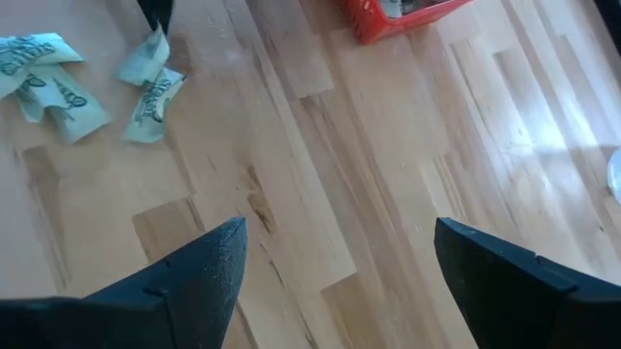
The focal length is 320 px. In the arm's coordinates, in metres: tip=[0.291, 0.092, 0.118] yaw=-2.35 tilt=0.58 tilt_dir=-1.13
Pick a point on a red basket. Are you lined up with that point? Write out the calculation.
Red basket: pixel (374, 25)
Going straight down, the gripper lands at: (290, 230)
Offset right in the picture ≈ 0.055 m
Offset up in the picture ≈ 0.155 m
Picture right, in the arm's axes = (cos(yaw), sin(yaw)) = (cos(-2.35), sin(-2.35)) = (-0.703, -0.711)
Picture up, in the arm's axes = (-sin(yaw), cos(yaw)) = (0.711, -0.703)
Move = offset right * picture right + offset up * picture up = 0.055 * (-0.703, -0.711) + 0.155 * (0.711, -0.703) = (0.072, -0.148) m
New position = tip + move = (0.291, 0.092) + (0.072, -0.148) = (0.363, -0.056) m
Length of the move = sqrt(0.072^2 + (-0.148)^2) = 0.165 m
Lined up (within 0.02 m)? 0.165 >= 0.02, so no
